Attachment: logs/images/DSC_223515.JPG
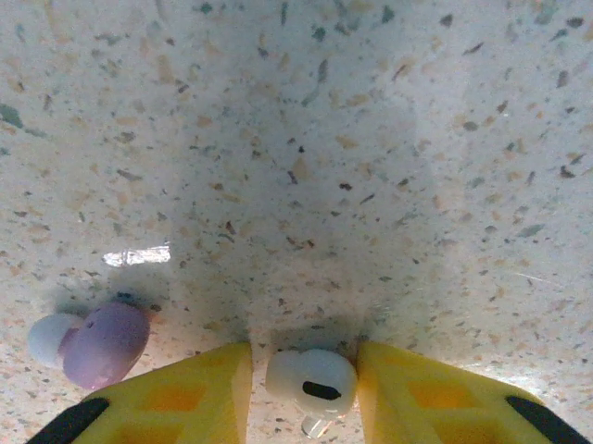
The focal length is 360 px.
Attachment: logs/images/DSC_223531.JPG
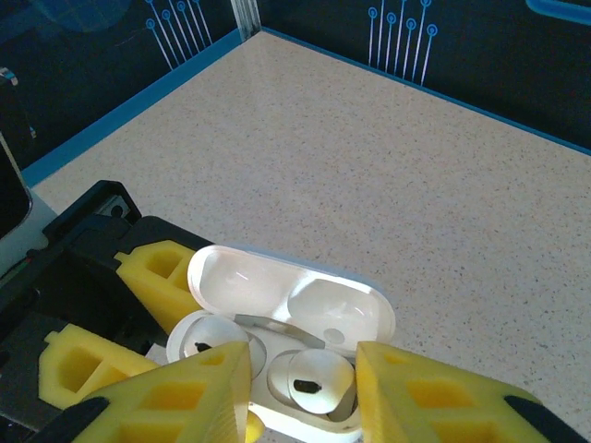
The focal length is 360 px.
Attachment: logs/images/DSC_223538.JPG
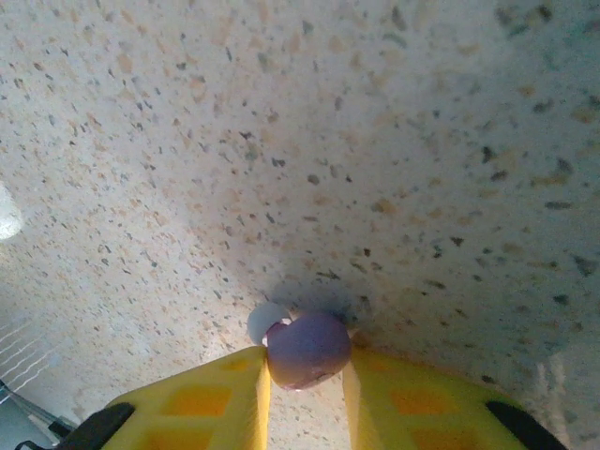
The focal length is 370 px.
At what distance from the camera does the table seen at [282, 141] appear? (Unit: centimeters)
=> ~6.7 cm
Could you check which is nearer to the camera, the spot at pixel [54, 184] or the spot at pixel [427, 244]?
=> the spot at pixel [427, 244]
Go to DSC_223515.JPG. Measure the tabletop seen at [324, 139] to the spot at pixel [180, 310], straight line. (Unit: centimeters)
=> ~5.2 cm
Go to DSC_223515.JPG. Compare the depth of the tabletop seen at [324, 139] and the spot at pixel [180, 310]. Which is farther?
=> the spot at pixel [180, 310]
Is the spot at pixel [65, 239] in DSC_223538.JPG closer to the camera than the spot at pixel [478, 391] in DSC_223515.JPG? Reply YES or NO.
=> NO
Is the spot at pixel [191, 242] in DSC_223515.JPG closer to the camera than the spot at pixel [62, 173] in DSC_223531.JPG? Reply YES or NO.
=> YES
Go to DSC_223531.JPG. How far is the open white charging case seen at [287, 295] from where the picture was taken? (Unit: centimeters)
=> ~9.8 cm
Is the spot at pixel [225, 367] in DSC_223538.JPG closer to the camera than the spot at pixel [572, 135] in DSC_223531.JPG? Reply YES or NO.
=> YES
